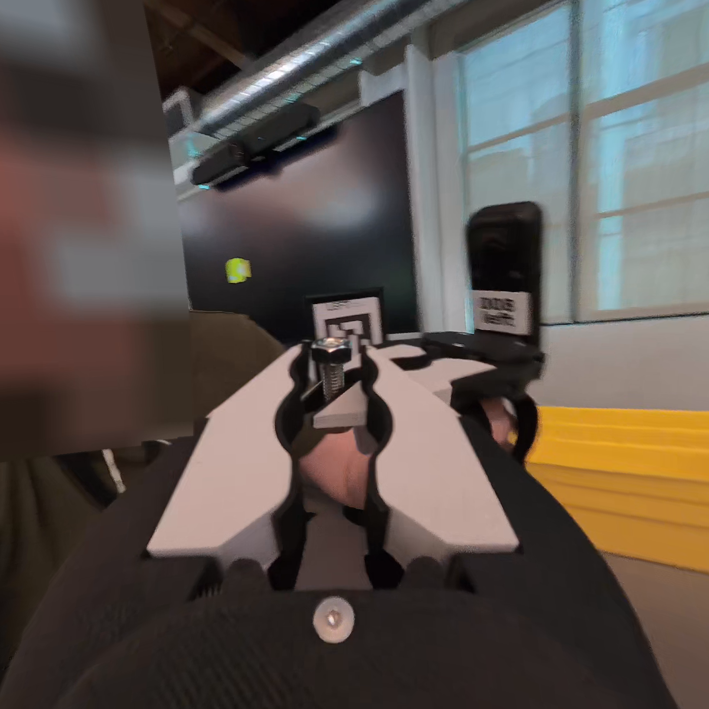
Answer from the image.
1. Estimate the distance between the camera and the surface at x=566, y=305.
2614 millimetres
2. Find the depth of the surface at x=402, y=547.
69 millimetres
3. Between the nut at x=330, y=350 and the surface at x=171, y=651, which is nearer the lens?
the surface at x=171, y=651
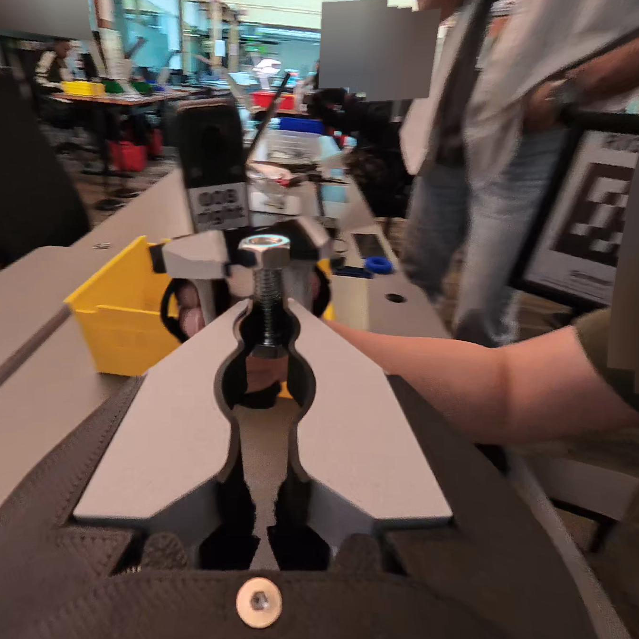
4. Estimate the distance between the camera and the silver hexagonal nut at x=263, y=251.
120 millimetres
5. Find the depth of the surface at x=115, y=510.
60 millimetres
6. Between the upright threaded steel bolt at x=267, y=314 and the surface at x=621, y=451, which is nearer the lens?
the upright threaded steel bolt at x=267, y=314
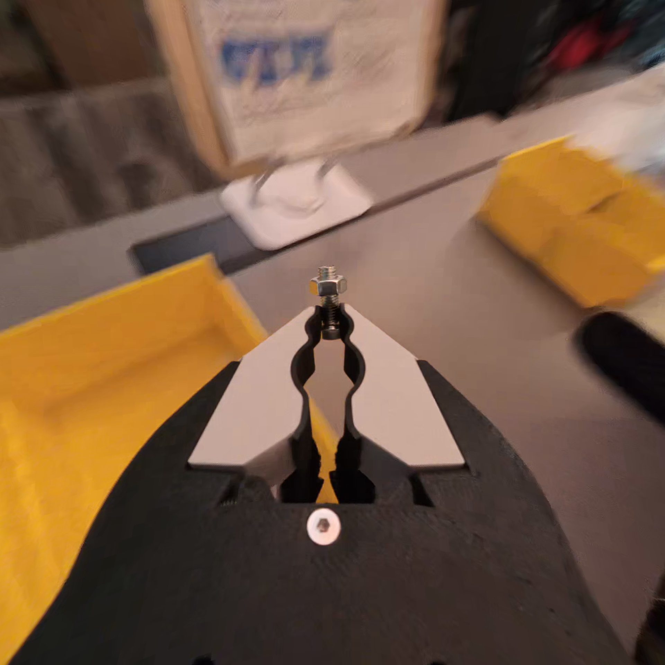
7. Estimate the distance between the camera and the hex nut at x=327, y=287.
133 millimetres
8. Find the depth of the surface at x=600, y=280.
436 millimetres
9. Between the yellow bin at x=107, y=360 and the small silver bolt at x=328, y=322, which is nearer the lens?
the small silver bolt
